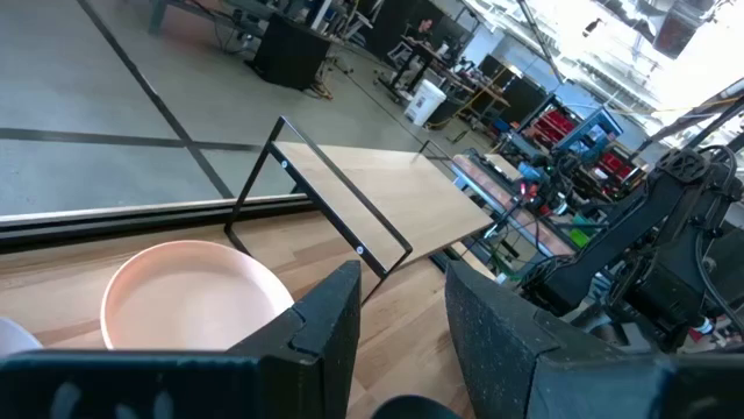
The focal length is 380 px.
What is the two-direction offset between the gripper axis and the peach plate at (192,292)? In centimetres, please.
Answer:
Left 20.0 cm, down 15.6 cm
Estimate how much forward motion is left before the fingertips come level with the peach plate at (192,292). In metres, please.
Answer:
Approximately 0.241 m
